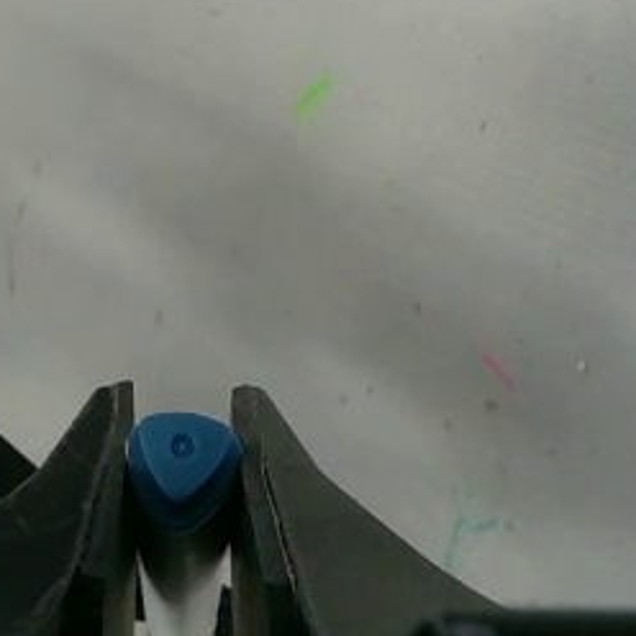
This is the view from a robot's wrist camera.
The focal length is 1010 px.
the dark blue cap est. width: 1.2 cm
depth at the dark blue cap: 11.2 cm
